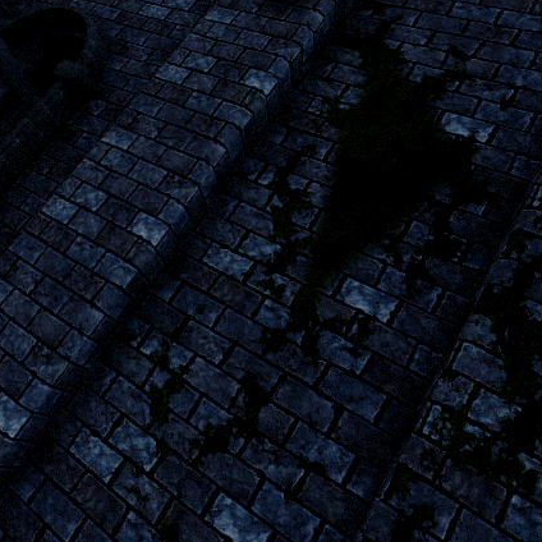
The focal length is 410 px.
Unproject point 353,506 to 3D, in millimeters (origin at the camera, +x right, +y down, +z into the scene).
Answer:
(433, 1275, 2209)

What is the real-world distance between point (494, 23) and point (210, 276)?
122 inches

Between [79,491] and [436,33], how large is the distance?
4.37 meters

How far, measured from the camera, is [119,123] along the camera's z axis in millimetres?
3250

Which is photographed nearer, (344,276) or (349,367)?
(349,367)

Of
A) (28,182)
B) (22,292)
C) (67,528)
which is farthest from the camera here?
(28,182)

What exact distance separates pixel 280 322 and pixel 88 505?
1.63 m

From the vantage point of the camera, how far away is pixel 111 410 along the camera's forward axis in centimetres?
252

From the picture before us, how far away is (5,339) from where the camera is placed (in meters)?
2.49

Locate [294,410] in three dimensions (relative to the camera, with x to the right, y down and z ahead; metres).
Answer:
(0.13, 0.85, 2.45)

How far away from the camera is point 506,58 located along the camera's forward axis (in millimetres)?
3511

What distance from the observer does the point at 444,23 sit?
3.75 metres

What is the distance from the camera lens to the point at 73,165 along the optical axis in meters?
3.49

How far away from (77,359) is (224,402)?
100 cm

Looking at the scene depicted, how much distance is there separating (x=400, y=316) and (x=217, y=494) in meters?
1.54

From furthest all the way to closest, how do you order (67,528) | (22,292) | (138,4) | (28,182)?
(138,4), (28,182), (22,292), (67,528)

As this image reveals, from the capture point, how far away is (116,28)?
14.0 ft

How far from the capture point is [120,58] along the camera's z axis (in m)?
4.05

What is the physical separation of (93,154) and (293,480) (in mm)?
2737

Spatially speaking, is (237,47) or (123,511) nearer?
(123,511)

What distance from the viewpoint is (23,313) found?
2561mm

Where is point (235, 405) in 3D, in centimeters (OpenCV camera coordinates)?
(-23, 84, 248)

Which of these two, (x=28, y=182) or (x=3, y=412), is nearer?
(x=3, y=412)
